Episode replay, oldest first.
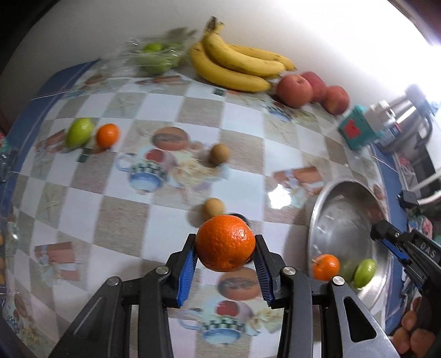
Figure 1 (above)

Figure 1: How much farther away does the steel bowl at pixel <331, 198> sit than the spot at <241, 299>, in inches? 2.3
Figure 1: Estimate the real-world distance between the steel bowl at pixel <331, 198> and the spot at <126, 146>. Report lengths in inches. 12.0
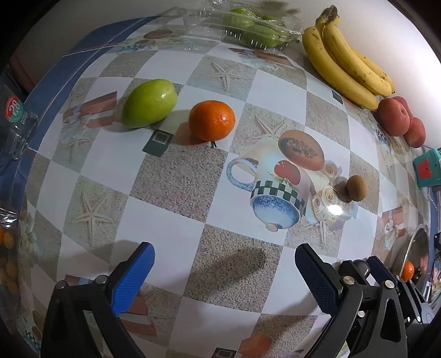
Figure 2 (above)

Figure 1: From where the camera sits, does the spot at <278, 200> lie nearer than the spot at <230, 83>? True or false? true
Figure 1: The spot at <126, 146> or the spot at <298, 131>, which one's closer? spot at <126, 146>
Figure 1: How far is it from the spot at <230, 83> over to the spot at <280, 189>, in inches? 8.1
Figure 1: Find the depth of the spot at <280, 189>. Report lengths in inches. 8.6
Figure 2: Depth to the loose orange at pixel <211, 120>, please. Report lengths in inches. 4.4
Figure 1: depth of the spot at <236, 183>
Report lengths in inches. 8.2
